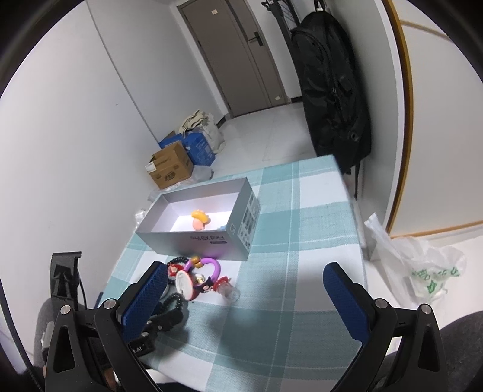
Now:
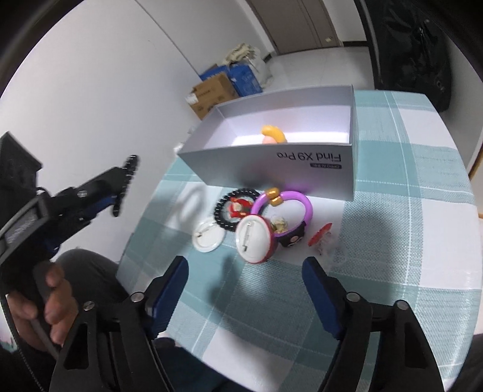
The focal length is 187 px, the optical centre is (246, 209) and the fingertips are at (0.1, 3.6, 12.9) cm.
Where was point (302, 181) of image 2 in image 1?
[211, 251]
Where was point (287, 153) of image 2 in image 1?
[195, 236]
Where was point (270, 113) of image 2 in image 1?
[198, 200]
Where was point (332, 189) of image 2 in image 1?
[233, 254]
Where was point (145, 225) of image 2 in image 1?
[114, 282]
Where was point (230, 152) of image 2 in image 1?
[166, 235]
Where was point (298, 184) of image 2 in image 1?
[212, 253]
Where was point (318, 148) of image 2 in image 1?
[210, 233]
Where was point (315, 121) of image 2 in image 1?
[228, 204]
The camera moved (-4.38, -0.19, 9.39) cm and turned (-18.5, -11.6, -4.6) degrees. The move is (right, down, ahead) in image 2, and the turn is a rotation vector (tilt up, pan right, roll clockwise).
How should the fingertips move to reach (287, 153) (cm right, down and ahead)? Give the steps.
In image 1: (195, 236)
Lens distortion: small
With the camera's turn undone = (195, 236) rotated by (18.5, 11.6, 4.6) degrees = (235, 172)
Shift in x = 235 - 287 = -52 px
Pixels from centre = 235 - 246 = -11 px
Depth = (focal length × move right - pixels from centre × move ahead) / shift = (187 × (-4.38) - (-11) × 9.39) / (-52) = (-819.06 - (-103.29)) / (-52) = -715.77 / (-52) = 13.8 cm
Right of the camera ≈ 3.2 cm
Down from the camera ≈ -4.3 cm
Offset = (right, down, depth) - fingertips = (3.2, -4.3, 13.8) - (0.1, 3.6, 12.9) = (3.1, -7.9, 0.9) cm
Between the fingers? no
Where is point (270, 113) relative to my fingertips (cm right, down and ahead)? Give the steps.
In image 1: (198, 200)
Lens distortion: too large to triangulate
Depth ≈ 20.8 cm
Right of the camera ≈ 3.1 cm
Down from the camera ≈ -11.9 cm
Offset = (right, down, depth) - fingertips = (3.1, -11.9, 20.8) - (0.1, 3.6, 12.9) = (3.0, -15.5, 7.9) cm
Between the fingers? no
